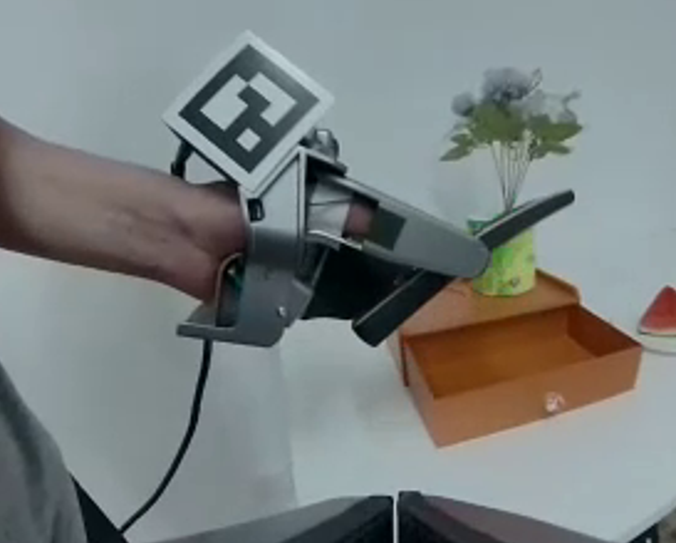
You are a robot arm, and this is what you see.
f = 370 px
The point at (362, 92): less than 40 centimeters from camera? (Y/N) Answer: N
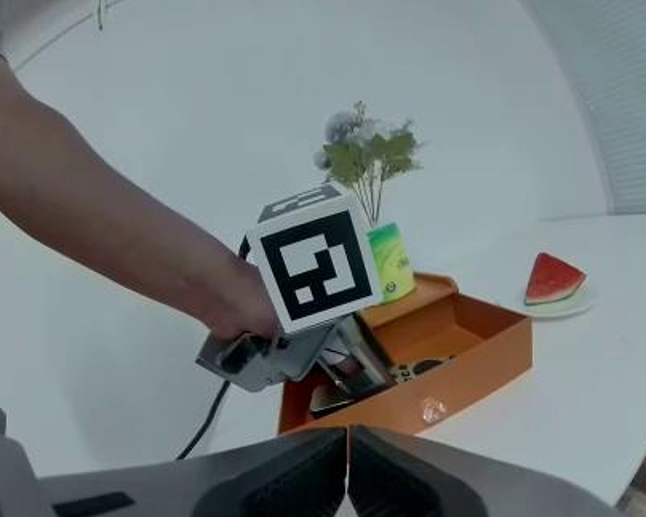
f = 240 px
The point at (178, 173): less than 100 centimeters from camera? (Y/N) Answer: Y
